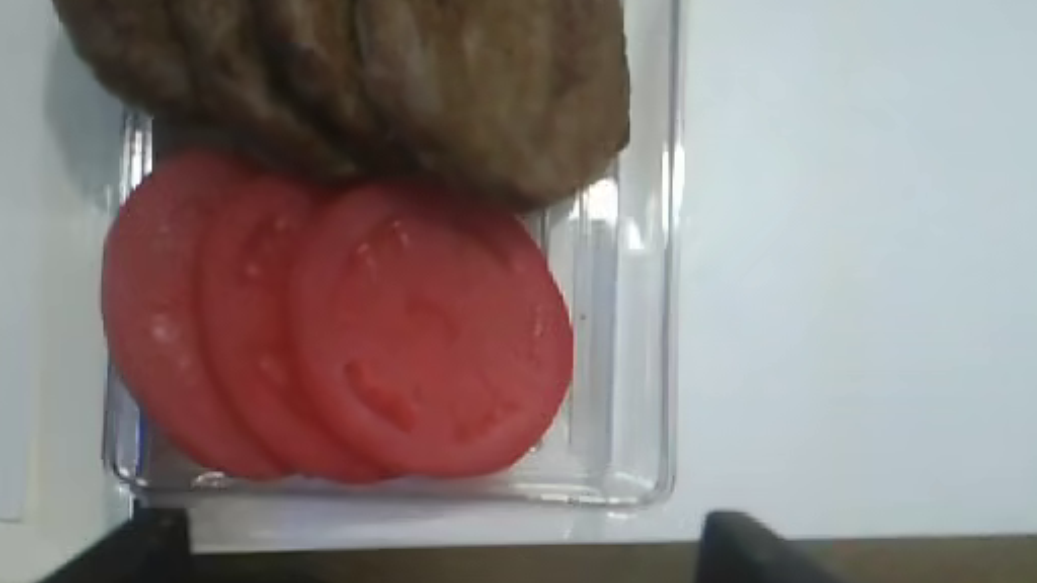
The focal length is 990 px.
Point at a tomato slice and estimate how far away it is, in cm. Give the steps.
Location: (432, 330)
Edge pixels: (431, 191), (431, 474)
Size in pixels = 474 - 191 = 283 px
Real size ≈ 7.5 cm
Depth = focal length * real size / size in pixels = 990 * 7.5 / 283 = 26.2 cm
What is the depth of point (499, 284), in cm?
26.4
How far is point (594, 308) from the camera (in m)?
0.28
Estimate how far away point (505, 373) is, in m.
0.26
